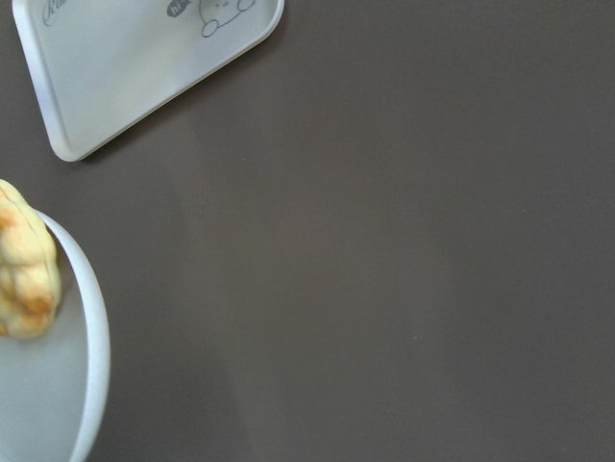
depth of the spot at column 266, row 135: 378 millimeters
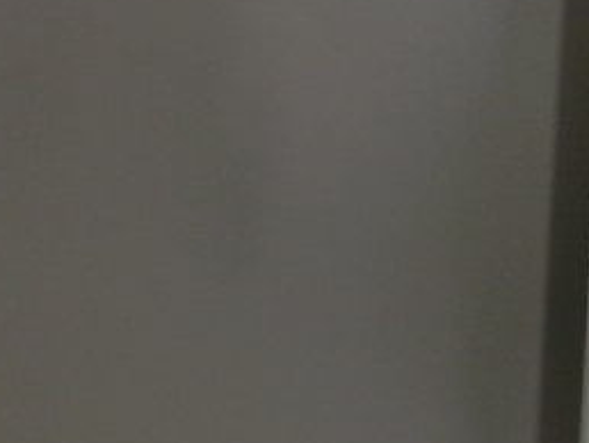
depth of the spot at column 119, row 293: 253 millimeters
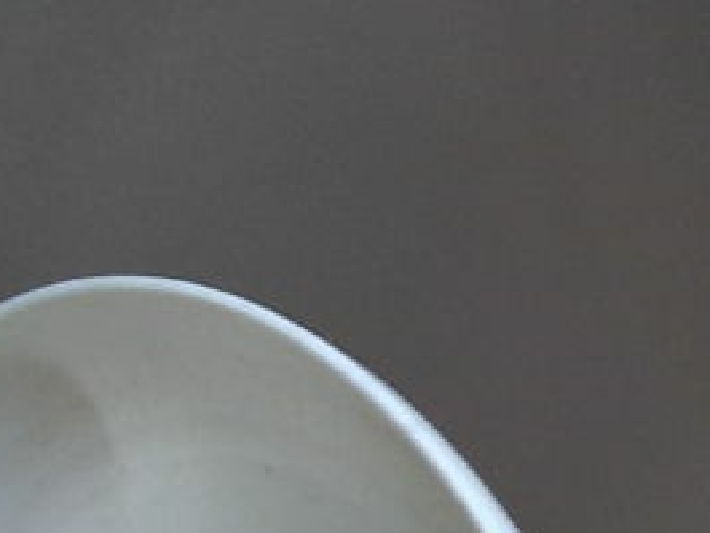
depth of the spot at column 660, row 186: 340 millimeters
